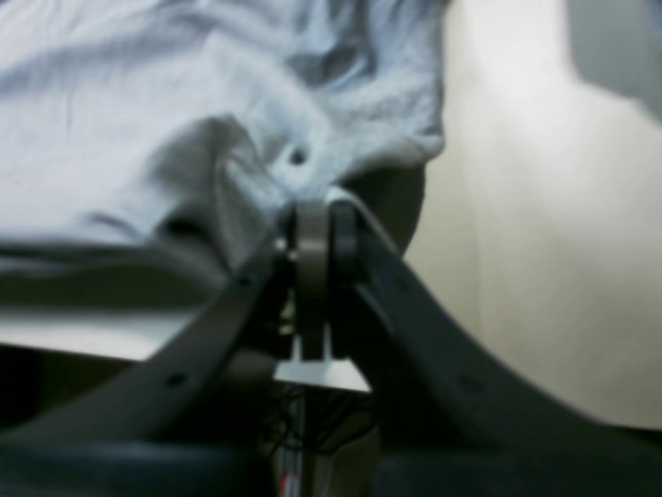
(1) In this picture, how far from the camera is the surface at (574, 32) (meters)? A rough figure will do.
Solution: 0.23 meters
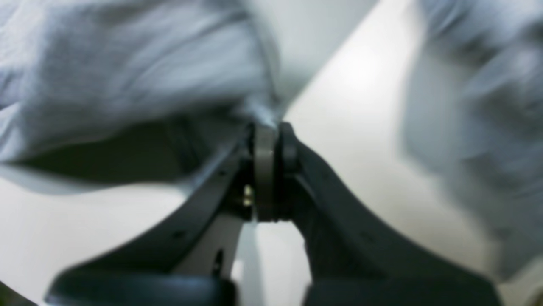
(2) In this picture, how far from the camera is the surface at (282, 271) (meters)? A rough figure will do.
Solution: 0.20 meters
